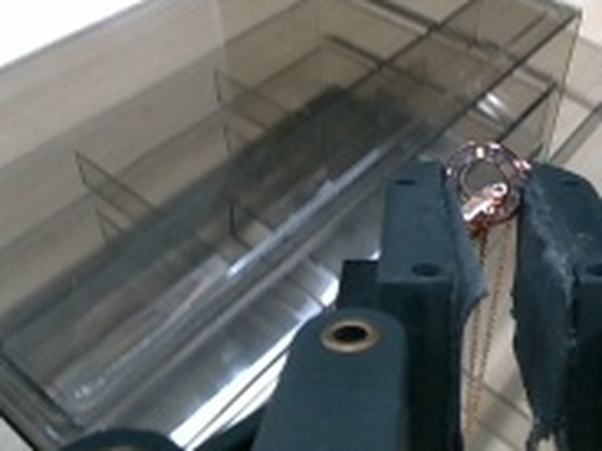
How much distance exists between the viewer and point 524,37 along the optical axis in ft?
0.872

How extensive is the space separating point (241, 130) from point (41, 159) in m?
0.098

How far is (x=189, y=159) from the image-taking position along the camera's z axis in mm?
330

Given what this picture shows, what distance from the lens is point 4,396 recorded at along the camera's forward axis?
0.547ft

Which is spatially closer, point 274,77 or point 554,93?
point 554,93

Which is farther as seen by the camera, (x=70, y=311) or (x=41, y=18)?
(x=41, y=18)

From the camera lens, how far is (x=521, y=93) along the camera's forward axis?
27.9 centimetres

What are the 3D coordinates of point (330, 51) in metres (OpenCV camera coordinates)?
(0.016, -0.091, 0.371)

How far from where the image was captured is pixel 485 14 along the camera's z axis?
273mm

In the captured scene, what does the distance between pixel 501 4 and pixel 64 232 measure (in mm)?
195

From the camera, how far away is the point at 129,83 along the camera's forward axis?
0.290 metres

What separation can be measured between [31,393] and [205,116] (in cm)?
18.2

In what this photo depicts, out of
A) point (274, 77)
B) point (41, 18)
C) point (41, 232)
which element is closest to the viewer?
point (41, 232)

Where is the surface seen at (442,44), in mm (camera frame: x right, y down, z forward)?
(52, -67, 257)

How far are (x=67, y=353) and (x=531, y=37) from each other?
21.5cm

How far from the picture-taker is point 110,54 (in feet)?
0.912

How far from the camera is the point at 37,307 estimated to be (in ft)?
0.993
